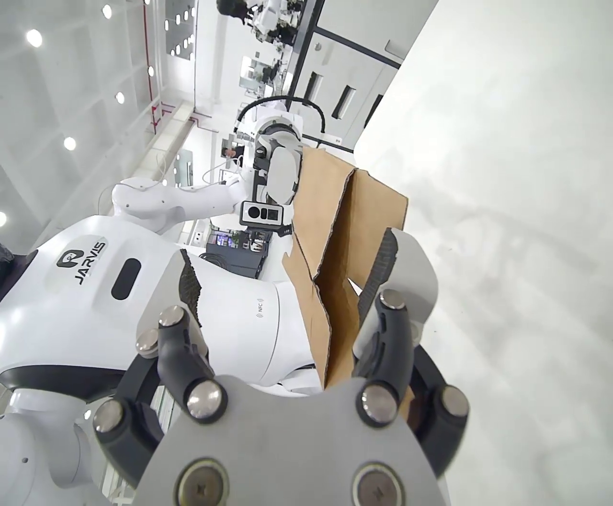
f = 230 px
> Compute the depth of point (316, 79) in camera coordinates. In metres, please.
0.762
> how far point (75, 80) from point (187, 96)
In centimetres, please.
268.5
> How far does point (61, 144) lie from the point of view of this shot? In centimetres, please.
372.1
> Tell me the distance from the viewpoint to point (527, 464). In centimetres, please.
18.8
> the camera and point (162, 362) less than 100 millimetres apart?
yes
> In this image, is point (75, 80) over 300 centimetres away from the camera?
yes
